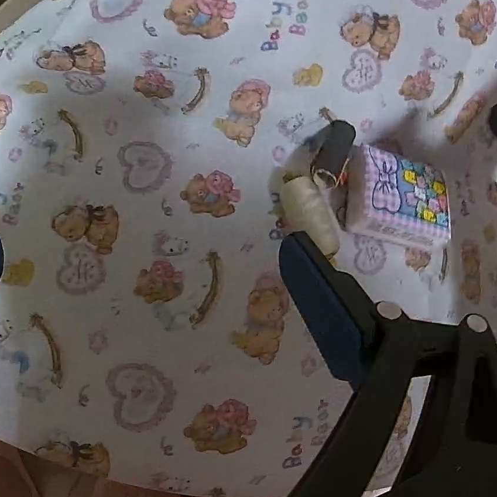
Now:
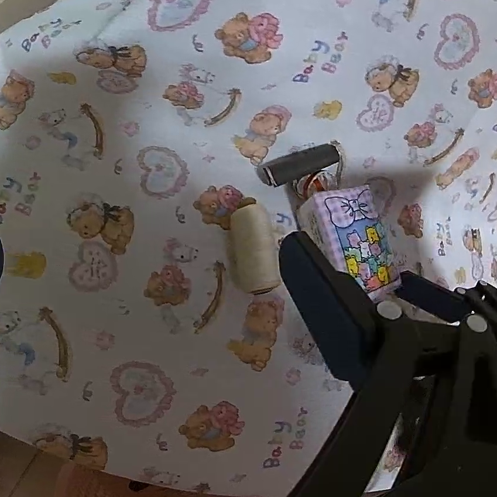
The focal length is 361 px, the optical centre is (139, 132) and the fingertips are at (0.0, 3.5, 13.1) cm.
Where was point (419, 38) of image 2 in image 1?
out of view
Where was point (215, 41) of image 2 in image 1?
[167, 22]
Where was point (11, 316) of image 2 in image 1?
[3, 325]
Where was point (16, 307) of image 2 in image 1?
[7, 315]
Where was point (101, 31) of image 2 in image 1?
[54, 34]
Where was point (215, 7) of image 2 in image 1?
out of view
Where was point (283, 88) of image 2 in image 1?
[253, 60]
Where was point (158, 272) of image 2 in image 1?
[148, 268]
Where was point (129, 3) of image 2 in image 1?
[74, 1]
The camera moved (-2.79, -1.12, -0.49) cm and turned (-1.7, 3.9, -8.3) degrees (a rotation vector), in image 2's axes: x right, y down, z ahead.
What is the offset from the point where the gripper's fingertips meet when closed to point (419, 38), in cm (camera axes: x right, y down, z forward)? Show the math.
Same point in image 1: out of view, so can't triangulate
Depth by eye ~ 14.9 cm
Right of the camera ~ 15.4 cm
Down from the camera ~ -5.2 cm
Offset = (right, down, depth) - fingertips = (15.4, -5.2, 14.9) - (0.0, 3.5, 13.1) = (15.4, -8.7, 1.8) cm
Between the fingers? no
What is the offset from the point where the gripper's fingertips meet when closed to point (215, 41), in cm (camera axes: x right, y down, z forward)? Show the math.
Same point in image 1: (167, 22)
Lens distortion: small
Corrected for the turn = (167, 22) rotated by (1.7, -3.9, 8.3) degrees = (159, 14)
Disparity in x = 159 - 215 = -56 px
Pixels from centre = 159 - 139 = 20 px
Depth = (focal length * move right - pixels from centre * move ahead) / disparity = (361 * (-2.79) - 20 * (-0.49)) / (-56) = (-1007.19 - (-9.8)) / (-56) = -997.39 / (-56) = 17.8 cm
Right of the camera ~ 3.9 cm
Down from the camera ~ -4.7 cm
Offset = (right, down, depth) - fingertips = (3.9, -4.7, 17.8) - (0.0, 3.5, 13.1) = (3.9, -8.2, 4.7) cm
Between the fingers? no
